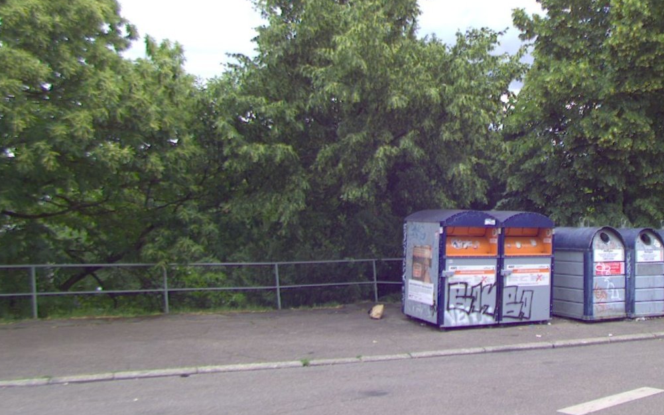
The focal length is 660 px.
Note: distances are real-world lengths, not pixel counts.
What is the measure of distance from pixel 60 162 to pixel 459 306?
7.17 metres

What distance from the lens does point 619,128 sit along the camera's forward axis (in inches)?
582

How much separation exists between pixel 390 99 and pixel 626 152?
7.29 meters

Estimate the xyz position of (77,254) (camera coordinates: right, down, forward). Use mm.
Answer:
(-5264, 976, 14663)

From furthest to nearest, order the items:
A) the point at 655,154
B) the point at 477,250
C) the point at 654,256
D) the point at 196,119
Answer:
the point at 655,154
the point at 196,119
the point at 654,256
the point at 477,250

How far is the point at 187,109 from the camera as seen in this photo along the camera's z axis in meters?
14.5

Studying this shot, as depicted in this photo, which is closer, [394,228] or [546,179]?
[394,228]

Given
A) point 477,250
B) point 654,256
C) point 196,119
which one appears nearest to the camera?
point 477,250

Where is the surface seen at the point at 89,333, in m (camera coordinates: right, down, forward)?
(-3.61, 1.85, 10.50)

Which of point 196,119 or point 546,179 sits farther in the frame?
point 546,179

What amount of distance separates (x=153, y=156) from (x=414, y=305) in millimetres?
5044

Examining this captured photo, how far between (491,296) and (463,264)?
2.52ft

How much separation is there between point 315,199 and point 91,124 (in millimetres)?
5711

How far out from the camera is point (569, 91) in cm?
1562

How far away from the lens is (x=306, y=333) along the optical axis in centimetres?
1037

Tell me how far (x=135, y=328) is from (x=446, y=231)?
5.24 metres

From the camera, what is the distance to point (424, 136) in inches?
472

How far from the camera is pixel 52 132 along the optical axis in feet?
33.1

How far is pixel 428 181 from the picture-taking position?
12.9 m

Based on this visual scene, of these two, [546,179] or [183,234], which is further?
[546,179]

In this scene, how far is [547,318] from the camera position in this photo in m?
11.1

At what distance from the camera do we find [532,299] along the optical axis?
11056 millimetres

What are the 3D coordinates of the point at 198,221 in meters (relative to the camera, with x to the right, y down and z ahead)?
(-2.42, 0.25, 12.61)
